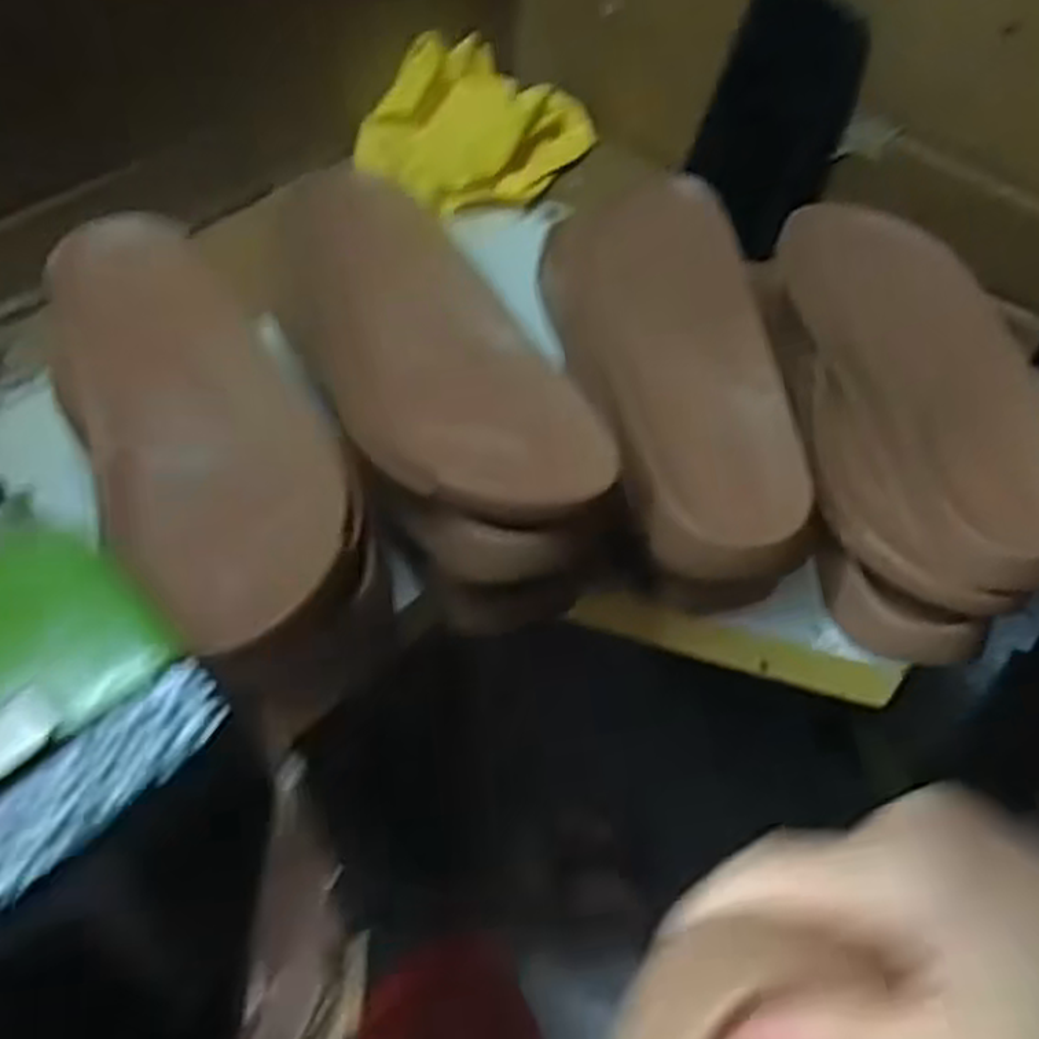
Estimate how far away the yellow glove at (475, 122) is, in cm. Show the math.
Opposite edges: (410, 45), (587, 155)
True size ≈ 15.1 cm
Apparent size = √((587 - 410)² + (155 - 45)²) = 208 px
Focal length ≈ 1030 px
Distance from the camera = focal length × true size / apparent size = 1030 × 15.1 / 208 = 74.8 cm
